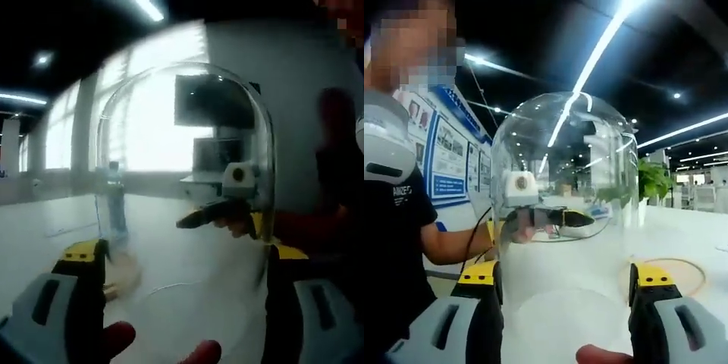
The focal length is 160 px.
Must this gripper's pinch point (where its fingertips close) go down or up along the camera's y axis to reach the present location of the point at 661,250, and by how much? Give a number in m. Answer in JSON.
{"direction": "down", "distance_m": 0.127}

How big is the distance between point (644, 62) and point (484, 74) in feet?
8.786

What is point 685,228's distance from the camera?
44.9 centimetres

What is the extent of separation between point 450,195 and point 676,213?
274.2cm

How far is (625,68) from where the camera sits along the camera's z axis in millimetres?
1891

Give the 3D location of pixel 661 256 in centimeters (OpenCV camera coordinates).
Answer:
(27.8, 18.5, 28.6)

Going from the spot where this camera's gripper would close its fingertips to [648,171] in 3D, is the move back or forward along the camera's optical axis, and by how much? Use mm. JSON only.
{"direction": "forward", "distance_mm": 399}

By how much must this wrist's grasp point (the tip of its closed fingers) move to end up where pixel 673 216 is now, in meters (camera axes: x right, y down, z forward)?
(0.712, 0.143, 0.588)

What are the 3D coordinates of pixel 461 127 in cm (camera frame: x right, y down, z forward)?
(-153.5, -96.3, 247.8)

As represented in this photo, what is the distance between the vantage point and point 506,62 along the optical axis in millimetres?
2004

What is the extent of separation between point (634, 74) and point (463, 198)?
3.739 meters

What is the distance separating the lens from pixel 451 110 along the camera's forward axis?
1.985 m

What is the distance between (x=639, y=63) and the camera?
170.0 centimetres

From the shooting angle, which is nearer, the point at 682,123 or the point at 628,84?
the point at 628,84

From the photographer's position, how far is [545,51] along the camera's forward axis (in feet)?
5.925

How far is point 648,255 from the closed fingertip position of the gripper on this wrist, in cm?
32.0

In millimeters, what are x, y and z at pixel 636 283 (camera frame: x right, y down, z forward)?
(49, 57, 66)

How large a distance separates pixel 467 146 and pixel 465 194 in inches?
36.43

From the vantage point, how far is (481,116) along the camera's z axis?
349.3 cm

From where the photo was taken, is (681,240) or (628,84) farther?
(628,84)

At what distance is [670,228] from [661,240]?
17.4 centimetres

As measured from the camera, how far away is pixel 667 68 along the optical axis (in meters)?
1.539

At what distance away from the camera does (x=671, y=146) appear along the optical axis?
3.872 m

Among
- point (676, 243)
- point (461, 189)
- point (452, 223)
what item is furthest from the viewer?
point (461, 189)

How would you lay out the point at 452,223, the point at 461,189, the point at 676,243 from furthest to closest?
the point at 461,189 → the point at 452,223 → the point at 676,243

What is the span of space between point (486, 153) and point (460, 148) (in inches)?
67.77

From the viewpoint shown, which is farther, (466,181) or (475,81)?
(466,181)
